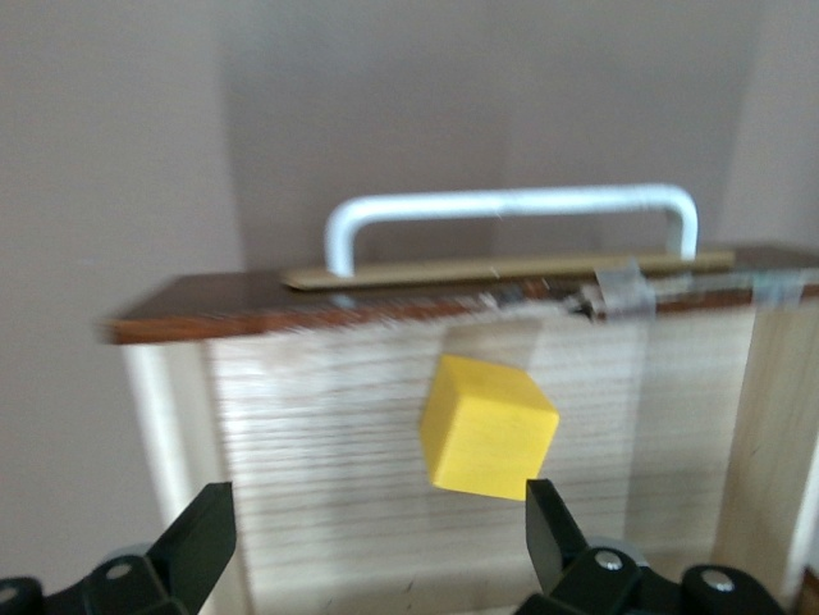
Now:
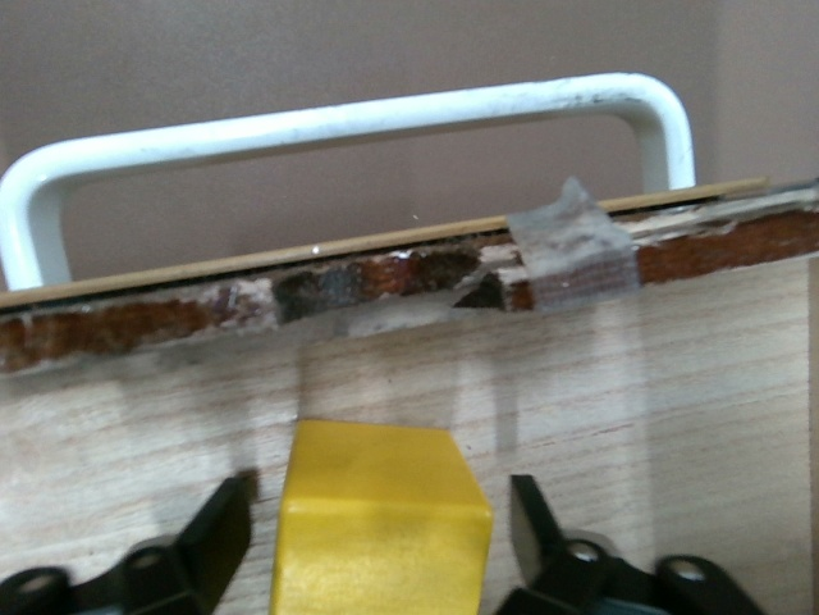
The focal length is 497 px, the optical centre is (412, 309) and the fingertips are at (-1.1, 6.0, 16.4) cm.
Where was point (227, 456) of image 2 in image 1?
[395, 370]
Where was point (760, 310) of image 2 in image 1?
[724, 320]
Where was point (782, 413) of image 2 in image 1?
[725, 384]
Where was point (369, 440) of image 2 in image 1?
[487, 370]
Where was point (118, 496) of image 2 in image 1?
[331, 385]
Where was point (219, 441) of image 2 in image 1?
[393, 361]
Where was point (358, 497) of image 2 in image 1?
[496, 400]
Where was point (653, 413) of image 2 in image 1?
[646, 374]
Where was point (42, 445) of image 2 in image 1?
[298, 351]
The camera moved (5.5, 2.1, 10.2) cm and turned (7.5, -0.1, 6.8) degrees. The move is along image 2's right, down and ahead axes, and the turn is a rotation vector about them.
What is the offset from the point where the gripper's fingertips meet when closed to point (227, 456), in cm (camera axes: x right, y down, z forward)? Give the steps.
In image 1: (395, 370)
Lens distortion: small
Without the rotation = (395, 370) rotated by (-7.5, 0.1, -6.8) degrees = (407, 439)
Parallax in x = 407 − 227 = 180 px
Pixels from centre = 407 − 412 = -5 px
Depth = (focal length × move right − pixels from centre × move ahead) / parallax = (497 × 5.5 − (-5) × 10.2) / 180 = (2733.5 − (-51)) / 180 = 2784.5 / 180 = 15.5 cm
Right of the camera = (x − centre x) × depth / focal length = (227 − 412) × 15.5 / 497 = -5.8 cm
Down from the camera = (y − centre y) × depth / focal length = (456 − 309) × 15.5 / 497 = 4.6 cm
From the fingertips = (right, down, depth) − fingertips = (-5.8, 4.6, 15.5) − (-1.1, 6.0, 16.4) = (-4.7, -1.4, -0.9) cm
Between the fingers? maybe
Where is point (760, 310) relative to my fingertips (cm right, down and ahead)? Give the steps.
In image 1: (724, 320)
Lens distortion: small
Without the rotation = (724, 320) rotated by (-7.5, 0.1, -6.8) degrees = (730, 348)
Parallax in y = 348 − 310 = 38 px
Pixels from centre = 348 − 309 = 39 px
Depth = (focal length × move down − pixels from centre × move ahead) / parallax = (497 × 2.1 − 39 × 10.2) / 38 = (1043.7 − 397.8) / 38 = 645.9 / 38 = 17.0 cm
Right of the camera ≈ 12.1 cm
Down from the camera ≈ 0.0 cm
From the fingertips = (right, down, depth) − fingertips = (12.1, 0.0, 17.0) − (-1.1, 6.0, 16.4) = (13.2, -6.0, 0.6) cm
Between the fingers? no
